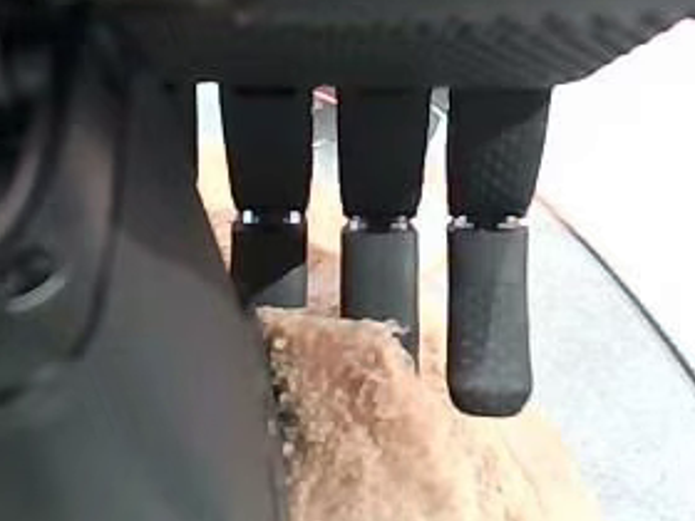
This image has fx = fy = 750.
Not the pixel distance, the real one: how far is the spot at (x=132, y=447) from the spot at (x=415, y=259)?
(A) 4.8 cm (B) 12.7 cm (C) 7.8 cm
(C)
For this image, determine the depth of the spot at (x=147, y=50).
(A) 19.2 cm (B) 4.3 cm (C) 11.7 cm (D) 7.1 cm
(D)
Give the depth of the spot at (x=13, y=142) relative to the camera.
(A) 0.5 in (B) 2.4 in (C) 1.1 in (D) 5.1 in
(B)
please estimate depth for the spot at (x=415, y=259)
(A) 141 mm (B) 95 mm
(A)
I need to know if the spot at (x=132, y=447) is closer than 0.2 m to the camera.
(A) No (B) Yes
(B)
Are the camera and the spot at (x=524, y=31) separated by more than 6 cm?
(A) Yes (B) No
(A)
